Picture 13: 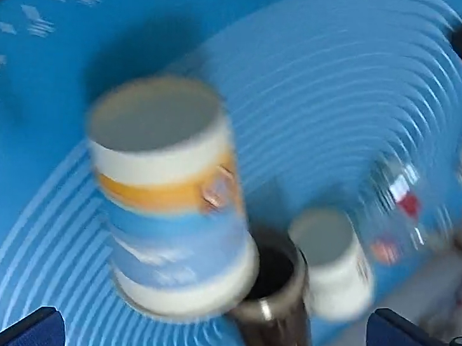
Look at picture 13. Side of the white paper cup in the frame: left.
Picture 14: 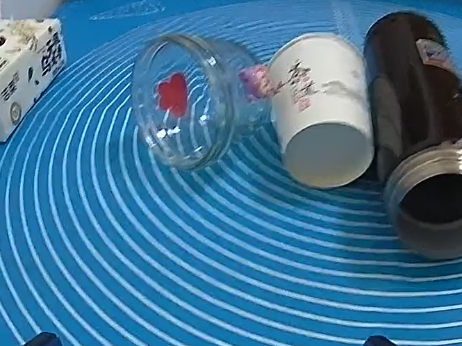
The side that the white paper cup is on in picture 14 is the right.
